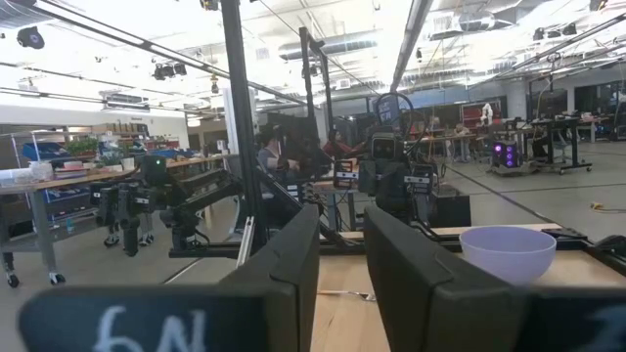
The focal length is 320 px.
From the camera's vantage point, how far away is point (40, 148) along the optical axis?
11.513 ft

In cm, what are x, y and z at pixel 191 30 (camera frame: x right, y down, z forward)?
(-148.3, -174.2, 383.9)

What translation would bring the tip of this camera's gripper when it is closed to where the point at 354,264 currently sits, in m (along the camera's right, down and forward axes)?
(0.082, 0.186, 0.620)

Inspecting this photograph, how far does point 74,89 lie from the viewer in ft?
14.706

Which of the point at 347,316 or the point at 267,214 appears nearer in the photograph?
the point at 347,316

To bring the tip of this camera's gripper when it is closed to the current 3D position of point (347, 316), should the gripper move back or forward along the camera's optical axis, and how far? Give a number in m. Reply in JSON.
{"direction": "forward", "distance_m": 0.410}

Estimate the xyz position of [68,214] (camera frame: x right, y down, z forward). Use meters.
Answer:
(-2.407, 0.390, 3.110)

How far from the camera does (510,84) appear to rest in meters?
5.054

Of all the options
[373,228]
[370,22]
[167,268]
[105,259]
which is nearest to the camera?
[373,228]

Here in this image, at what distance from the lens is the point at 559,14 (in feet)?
15.261

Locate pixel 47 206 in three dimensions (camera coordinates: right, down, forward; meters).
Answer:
(-2.474, 0.296, 2.937)

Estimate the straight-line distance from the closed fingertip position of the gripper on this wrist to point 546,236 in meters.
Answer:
0.612

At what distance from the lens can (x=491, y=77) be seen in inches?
196.88

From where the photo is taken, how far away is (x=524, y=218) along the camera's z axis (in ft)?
9.436

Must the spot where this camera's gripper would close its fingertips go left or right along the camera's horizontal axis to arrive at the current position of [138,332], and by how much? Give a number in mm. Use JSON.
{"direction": "left", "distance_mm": 30}

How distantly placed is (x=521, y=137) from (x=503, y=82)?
0.921 meters

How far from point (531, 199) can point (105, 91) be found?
18.969 feet

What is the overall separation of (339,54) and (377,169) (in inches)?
174.07

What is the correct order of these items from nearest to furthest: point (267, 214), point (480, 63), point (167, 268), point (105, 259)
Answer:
point (267, 214)
point (167, 268)
point (105, 259)
point (480, 63)

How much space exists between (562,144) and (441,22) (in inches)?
104.77

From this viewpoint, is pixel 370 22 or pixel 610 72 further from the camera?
pixel 610 72

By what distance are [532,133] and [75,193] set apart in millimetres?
6108

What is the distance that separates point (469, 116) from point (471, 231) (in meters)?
5.055

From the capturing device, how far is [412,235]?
0.086 metres

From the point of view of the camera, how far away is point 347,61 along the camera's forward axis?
4755 millimetres

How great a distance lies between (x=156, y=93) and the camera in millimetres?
4896

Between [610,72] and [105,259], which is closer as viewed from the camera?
[105,259]
